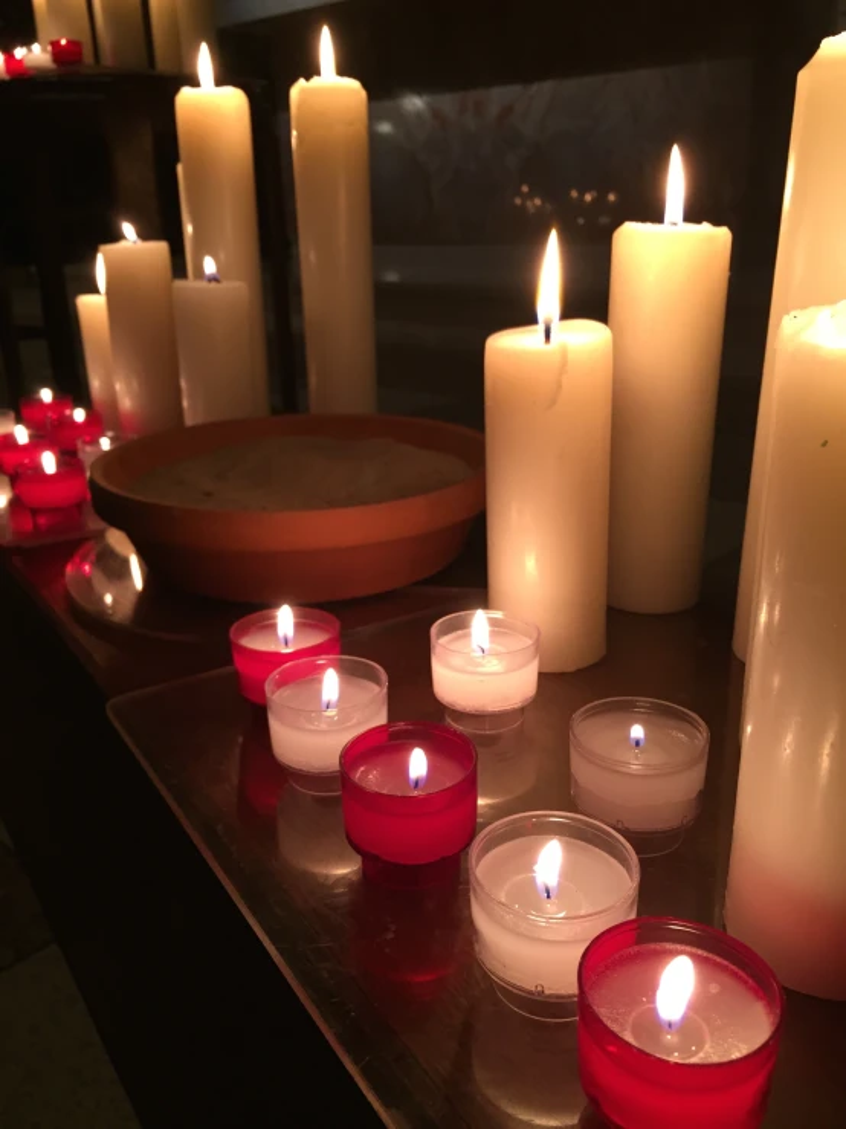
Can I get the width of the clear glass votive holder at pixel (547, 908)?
6.3 centimeters
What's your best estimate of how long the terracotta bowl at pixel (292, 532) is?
20.8 centimeters
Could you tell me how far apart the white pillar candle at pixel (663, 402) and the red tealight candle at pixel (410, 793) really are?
28.1 centimeters
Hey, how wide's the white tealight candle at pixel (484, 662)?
5.1 centimeters
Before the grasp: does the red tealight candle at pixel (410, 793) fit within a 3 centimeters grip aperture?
No
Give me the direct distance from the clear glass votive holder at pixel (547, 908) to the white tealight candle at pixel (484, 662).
17.7 centimeters
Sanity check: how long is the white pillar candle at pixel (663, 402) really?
24.3 centimeters
